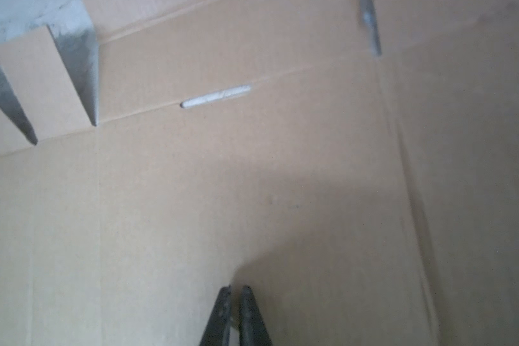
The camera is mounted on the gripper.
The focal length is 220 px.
[request] Find how much the small slit at pixel (215, 96) is above or below the end effector axis, per the wrist camera.
[reply] Up: 7.3 cm.
[request] Which way is the small slit at pixel (215, 96) from the fingertips, left or right, and how far?
[reply] Left: 0.9 cm.
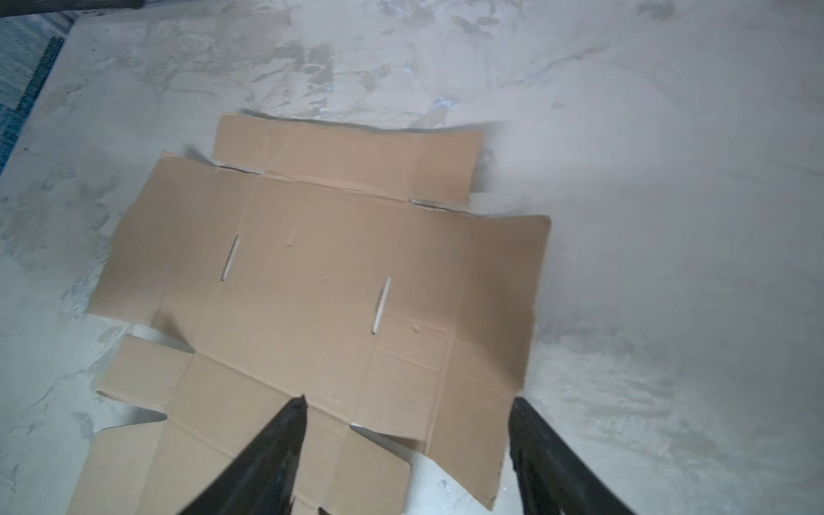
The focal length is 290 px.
[request] Which way is the sheet at pixel (321, 290) from the fingertips, left or right, and how far?
[reply] Left: 6.5 cm.
